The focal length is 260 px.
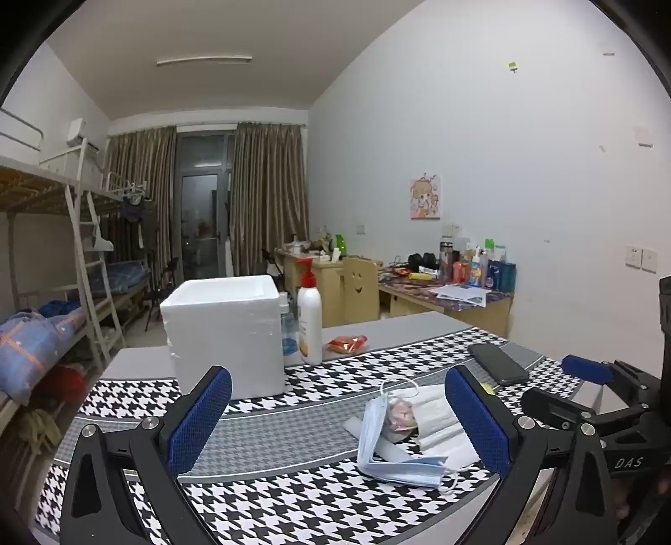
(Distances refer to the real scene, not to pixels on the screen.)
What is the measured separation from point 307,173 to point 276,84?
1.542 metres

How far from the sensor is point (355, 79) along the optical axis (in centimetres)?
218.0

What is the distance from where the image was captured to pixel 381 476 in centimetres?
21.0

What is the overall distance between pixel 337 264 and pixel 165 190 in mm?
2921

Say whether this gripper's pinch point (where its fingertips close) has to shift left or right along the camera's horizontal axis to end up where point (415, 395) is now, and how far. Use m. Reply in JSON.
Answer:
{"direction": "right", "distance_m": 0.098}

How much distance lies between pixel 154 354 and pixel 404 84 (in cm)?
234.4

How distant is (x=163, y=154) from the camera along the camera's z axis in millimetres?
2749

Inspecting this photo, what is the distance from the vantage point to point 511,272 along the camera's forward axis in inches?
42.41

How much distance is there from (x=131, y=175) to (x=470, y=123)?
13.642 feet

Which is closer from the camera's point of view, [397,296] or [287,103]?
[397,296]

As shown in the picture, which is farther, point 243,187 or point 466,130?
point 243,187

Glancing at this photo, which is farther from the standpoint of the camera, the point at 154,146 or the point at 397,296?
the point at 154,146

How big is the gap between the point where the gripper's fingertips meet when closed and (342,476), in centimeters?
19.1

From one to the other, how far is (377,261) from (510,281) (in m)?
1.311

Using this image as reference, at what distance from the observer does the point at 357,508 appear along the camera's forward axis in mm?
183

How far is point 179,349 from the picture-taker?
307 millimetres

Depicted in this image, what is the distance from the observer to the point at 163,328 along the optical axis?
94.98 inches

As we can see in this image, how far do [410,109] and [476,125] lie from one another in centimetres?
67.6

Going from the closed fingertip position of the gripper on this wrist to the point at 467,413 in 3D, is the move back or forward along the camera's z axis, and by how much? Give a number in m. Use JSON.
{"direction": "back", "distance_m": 0.047}

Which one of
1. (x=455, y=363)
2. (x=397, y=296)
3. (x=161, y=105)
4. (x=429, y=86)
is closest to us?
(x=455, y=363)

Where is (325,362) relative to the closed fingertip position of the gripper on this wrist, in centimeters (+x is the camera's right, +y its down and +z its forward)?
(-2.3, 10.2, 35.9)

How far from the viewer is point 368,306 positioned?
133.4 cm

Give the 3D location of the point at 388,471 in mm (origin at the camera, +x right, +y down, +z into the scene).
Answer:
(51, 179, 208)

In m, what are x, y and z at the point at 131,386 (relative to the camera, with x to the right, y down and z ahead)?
(-0.370, 0.171, 0.331)

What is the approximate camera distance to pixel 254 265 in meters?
3.687

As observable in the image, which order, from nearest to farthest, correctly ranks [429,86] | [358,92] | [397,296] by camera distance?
1. [397,296]
2. [429,86]
3. [358,92]

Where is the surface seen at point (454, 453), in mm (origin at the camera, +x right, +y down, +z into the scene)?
(140, 192, 240)
